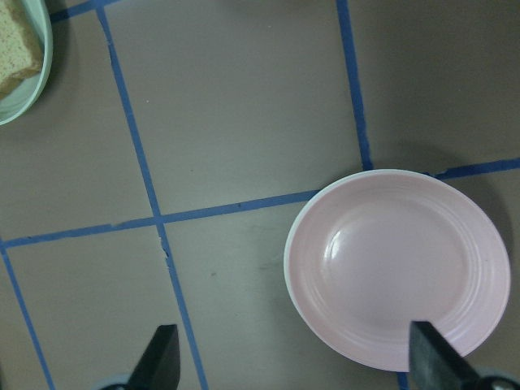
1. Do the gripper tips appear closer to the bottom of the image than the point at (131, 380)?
No.
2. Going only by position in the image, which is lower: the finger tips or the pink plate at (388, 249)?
The finger tips.
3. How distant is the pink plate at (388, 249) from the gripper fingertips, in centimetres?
25.1 centimetres.
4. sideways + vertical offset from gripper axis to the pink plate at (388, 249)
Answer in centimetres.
11.4 centimetres right and 2.2 centimetres down.
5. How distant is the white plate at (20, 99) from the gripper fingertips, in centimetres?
44.1 centimetres.
